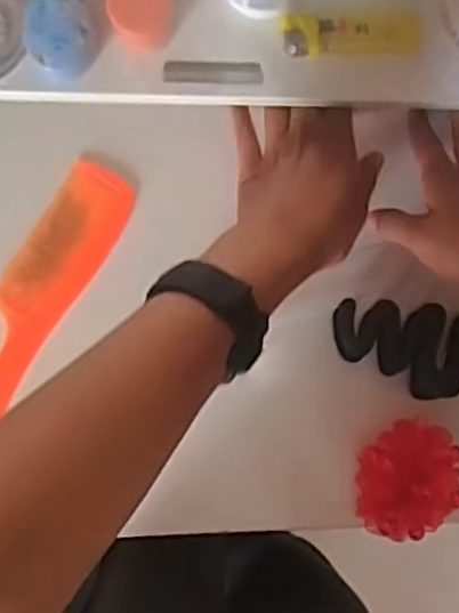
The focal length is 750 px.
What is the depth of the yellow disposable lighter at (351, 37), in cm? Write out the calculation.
Edges: (282, 35), (422, 33)
Real size: about 8.4 cm
Size in the image = sqrt((422 - 282)^2 + (35 - 33)^2) = 140 px
Depth = focal length * real size / size in the image = 750 * 8.4 / 140 = 45.0 cm
